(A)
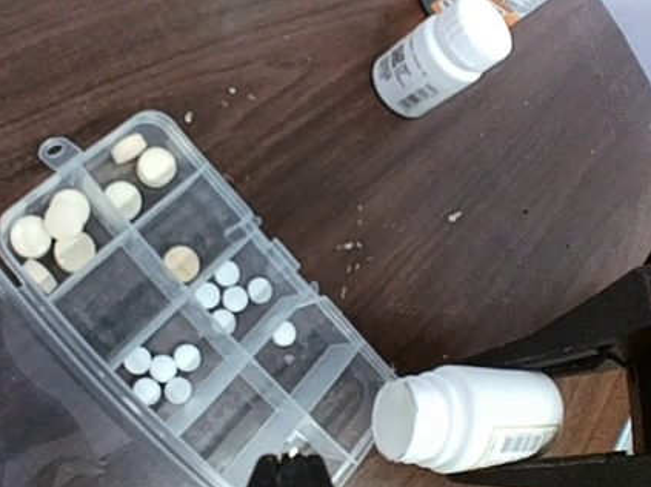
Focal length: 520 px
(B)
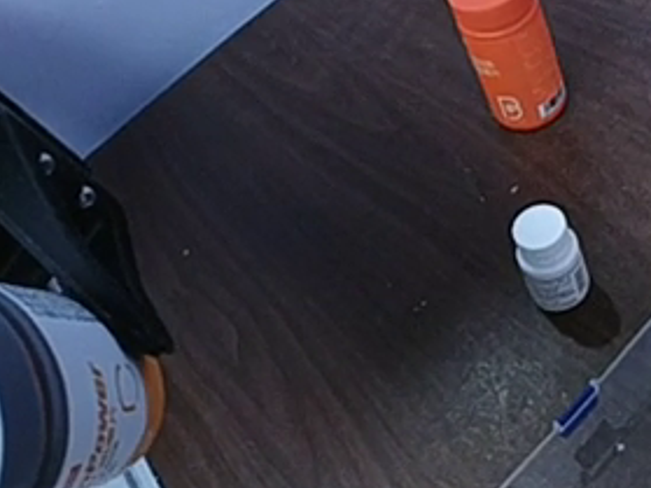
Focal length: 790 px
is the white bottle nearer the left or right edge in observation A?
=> right
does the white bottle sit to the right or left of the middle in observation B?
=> right
